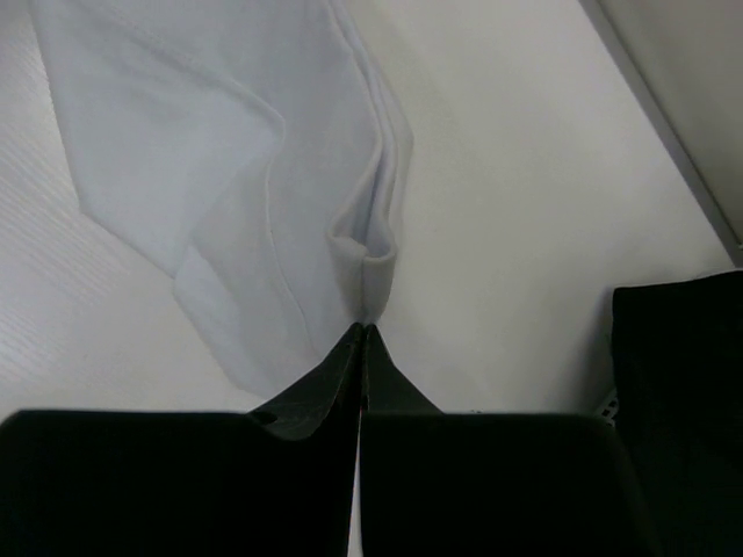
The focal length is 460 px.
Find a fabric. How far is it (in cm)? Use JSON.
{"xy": [238, 139], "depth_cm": 26.1}
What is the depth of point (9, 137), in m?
0.25
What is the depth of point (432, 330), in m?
0.36
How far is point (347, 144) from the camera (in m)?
0.25
